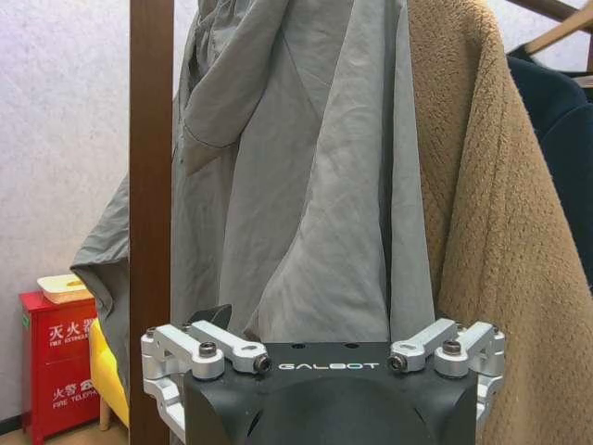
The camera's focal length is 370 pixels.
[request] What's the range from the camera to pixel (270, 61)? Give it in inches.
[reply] 10.2 in
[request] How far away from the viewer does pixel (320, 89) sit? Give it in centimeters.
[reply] 22.6 cm
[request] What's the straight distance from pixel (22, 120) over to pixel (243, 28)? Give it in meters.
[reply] 1.634 m
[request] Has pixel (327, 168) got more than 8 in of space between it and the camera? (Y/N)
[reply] N
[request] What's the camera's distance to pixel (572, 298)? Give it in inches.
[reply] 7.6 in
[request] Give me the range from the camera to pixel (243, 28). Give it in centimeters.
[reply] 24.6 cm
